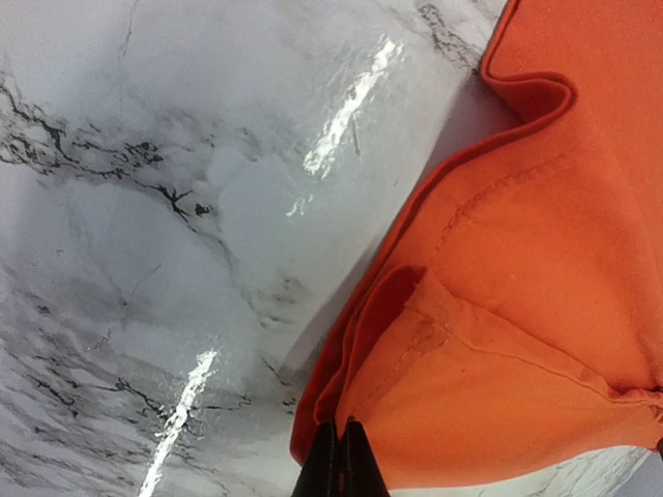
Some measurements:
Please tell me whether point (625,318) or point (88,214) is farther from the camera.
point (625,318)
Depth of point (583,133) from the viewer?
0.067 m
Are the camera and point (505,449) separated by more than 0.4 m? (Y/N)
N
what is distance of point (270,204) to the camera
0.089 m
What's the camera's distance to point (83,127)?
0.069 m
